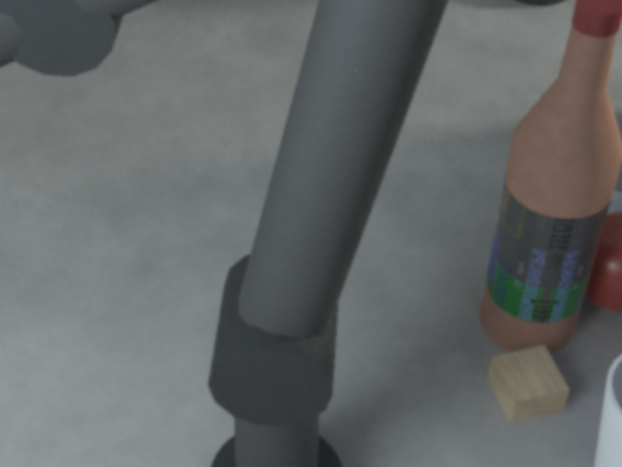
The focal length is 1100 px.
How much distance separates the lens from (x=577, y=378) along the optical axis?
2.810 feet

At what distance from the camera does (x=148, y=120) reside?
3.507ft

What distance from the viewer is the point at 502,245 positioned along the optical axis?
81.6 cm

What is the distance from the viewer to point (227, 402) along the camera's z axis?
0.63 metres

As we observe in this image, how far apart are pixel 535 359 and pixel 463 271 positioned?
0.12 m

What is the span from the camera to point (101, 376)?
848 millimetres

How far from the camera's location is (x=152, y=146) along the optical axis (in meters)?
1.04

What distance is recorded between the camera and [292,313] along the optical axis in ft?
1.94

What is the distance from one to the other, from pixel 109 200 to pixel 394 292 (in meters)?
0.27

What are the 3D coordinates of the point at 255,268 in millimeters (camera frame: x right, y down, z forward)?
(-30, 19, 589)

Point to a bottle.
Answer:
(557, 191)

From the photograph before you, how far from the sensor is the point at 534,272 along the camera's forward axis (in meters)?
0.81

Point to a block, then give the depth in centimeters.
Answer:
[527, 383], 81.8 centimeters

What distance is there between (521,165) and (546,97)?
50 mm

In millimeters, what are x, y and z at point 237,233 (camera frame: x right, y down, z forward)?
(-64, 0, 961)
